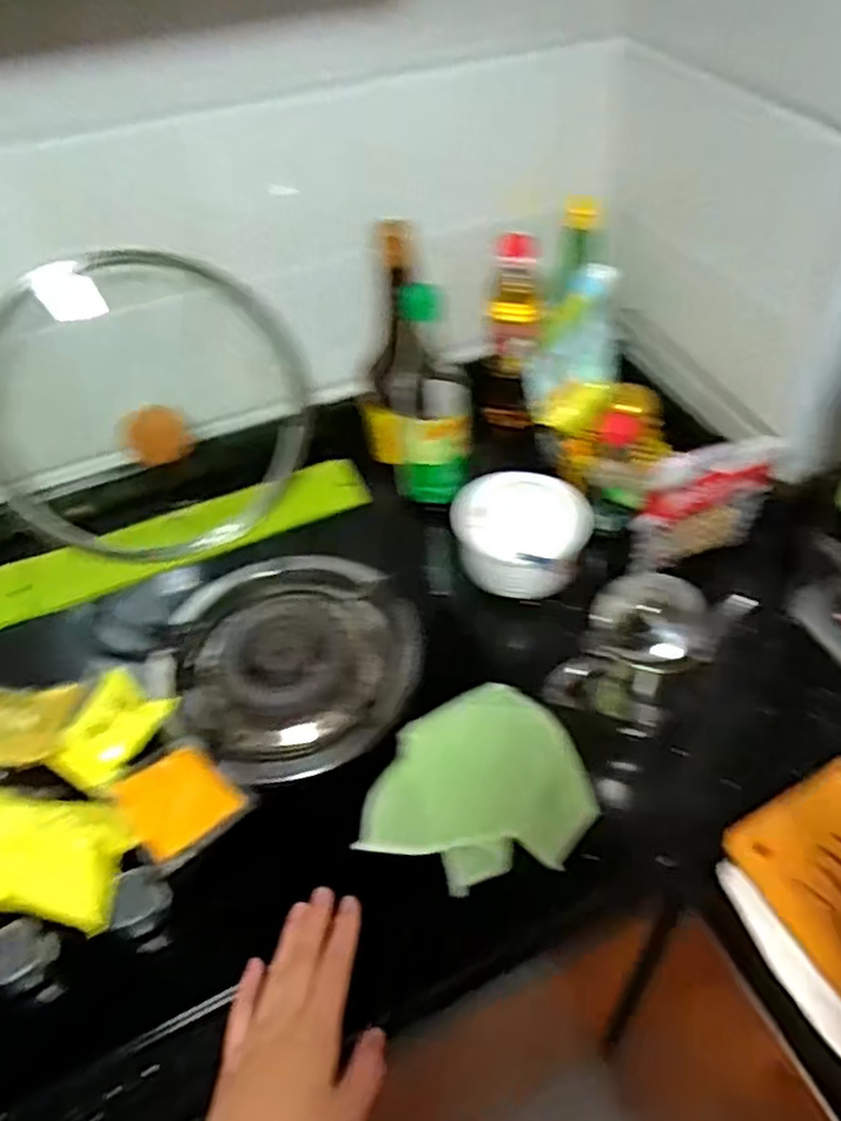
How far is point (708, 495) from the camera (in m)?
0.74
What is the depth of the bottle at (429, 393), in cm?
78.2
